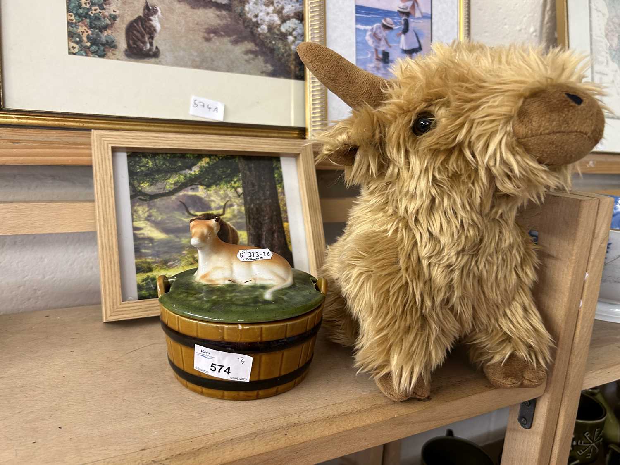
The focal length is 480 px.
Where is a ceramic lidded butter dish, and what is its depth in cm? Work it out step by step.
Location: (239, 319)
Edge pixels: (191, 222), (290, 387)
Apparent span = sqrt((290 - 191)^2 + (387 - 222)^2) = 192 px
Real span: about 14.4 cm
Depth = focal length * real span / apparent span = 480 * 14.4 / 192 = 36.0 cm
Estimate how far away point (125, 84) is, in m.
0.498
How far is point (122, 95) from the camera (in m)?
0.498
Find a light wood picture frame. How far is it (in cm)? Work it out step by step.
Location: (192, 147)
Edge pixels: (95, 222), (313, 166)
Apparent span = sqrt((313 - 95)^2 + (222 - 166)^2) = 225 px
Real span: about 22.4 cm
Depth = focal length * real span / apparent span = 480 * 22.4 / 225 = 47.8 cm
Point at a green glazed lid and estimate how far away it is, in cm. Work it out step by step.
Location: (240, 300)
Edge pixels: (159, 300), (322, 300)
Apparent span = 322 - 159 = 163 px
Real span: about 12.1 cm
Depth = focal length * real span / apparent span = 480 * 12.1 / 163 = 35.6 cm
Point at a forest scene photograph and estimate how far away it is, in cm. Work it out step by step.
Location: (205, 198)
Edge pixels: (132, 222), (283, 191)
Apparent span = sqrt((283 - 132)^2 + (222 - 191)^2) = 154 px
Real span: about 16.2 cm
Depth = focal length * real span / apparent span = 480 * 16.2 / 154 = 50.5 cm
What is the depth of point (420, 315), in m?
0.362
